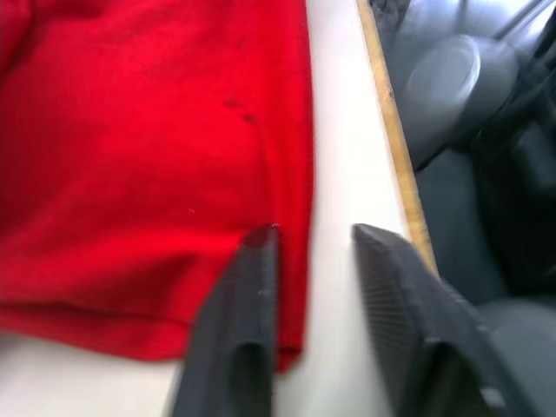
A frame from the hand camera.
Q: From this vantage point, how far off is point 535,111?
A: about 25.2 cm
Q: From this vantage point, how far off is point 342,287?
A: about 9.7 cm
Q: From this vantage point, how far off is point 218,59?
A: about 14.0 cm
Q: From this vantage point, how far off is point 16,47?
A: about 14.0 cm
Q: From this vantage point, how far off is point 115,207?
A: about 10.0 cm
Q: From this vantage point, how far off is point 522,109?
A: about 26.6 cm
